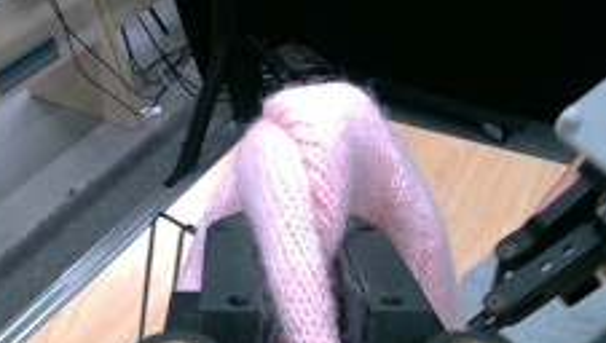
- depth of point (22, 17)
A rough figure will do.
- Around 141 cm
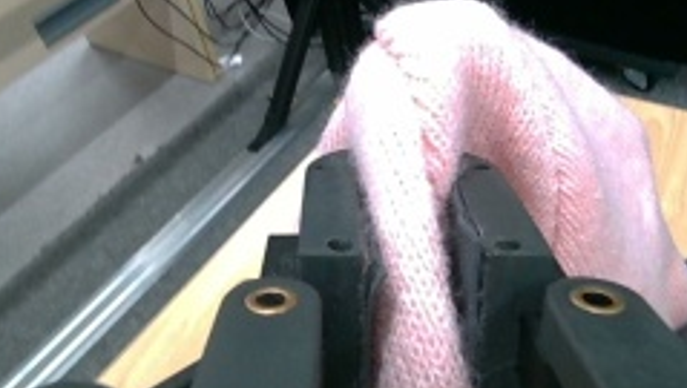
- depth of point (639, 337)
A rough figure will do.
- Around 7 cm
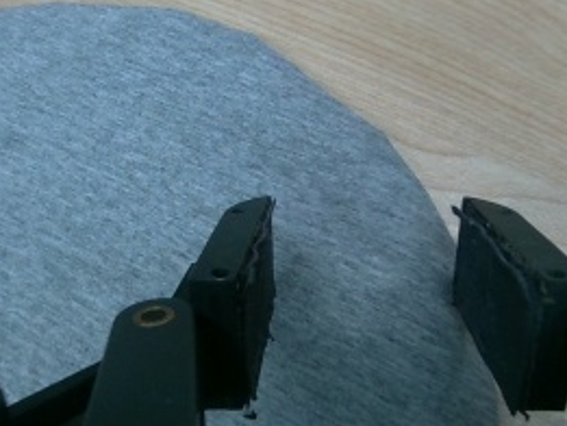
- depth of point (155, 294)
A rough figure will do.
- Around 12 cm
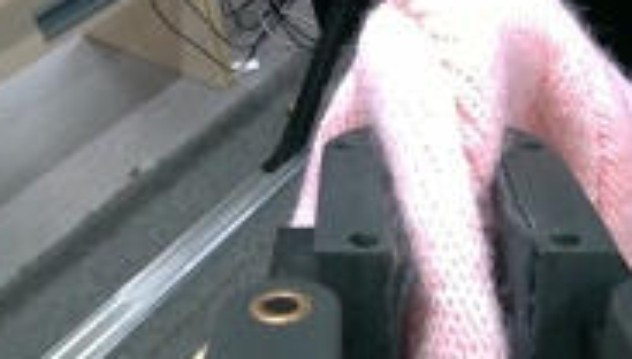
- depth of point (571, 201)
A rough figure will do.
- Around 9 cm
